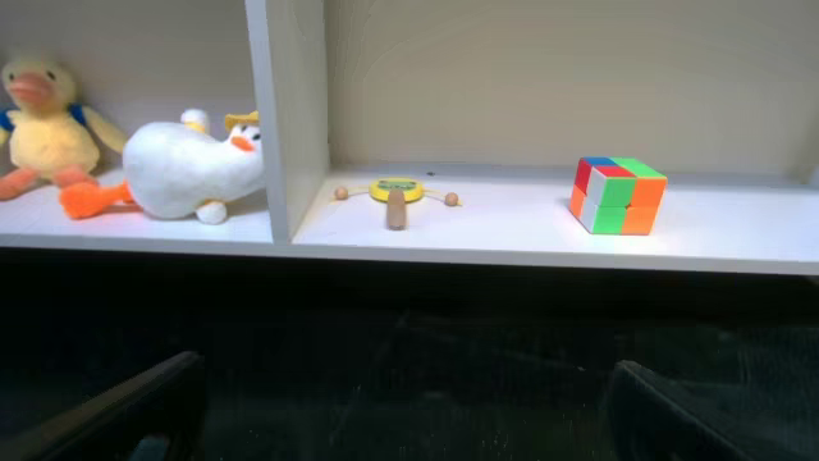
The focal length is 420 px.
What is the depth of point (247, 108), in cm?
43.1
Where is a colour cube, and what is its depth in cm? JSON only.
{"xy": [618, 191], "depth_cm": 31.9}
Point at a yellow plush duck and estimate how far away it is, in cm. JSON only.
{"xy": [46, 127], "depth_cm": 37.9}
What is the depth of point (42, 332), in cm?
35.2
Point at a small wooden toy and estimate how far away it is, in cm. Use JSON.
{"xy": [397, 191], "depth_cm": 38.4}
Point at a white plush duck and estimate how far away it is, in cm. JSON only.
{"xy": [192, 173], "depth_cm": 31.7}
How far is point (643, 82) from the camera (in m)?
0.438
